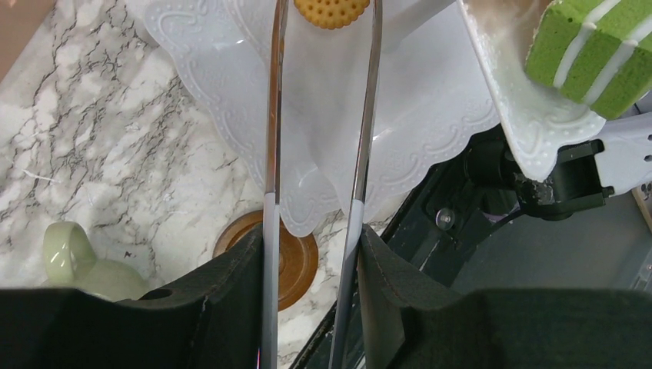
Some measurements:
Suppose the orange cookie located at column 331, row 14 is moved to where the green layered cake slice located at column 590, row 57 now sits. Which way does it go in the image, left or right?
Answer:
right
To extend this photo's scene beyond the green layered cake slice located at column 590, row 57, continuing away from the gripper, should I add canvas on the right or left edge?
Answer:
right
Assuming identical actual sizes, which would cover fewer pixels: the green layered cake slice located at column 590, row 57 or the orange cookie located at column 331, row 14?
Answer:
the orange cookie
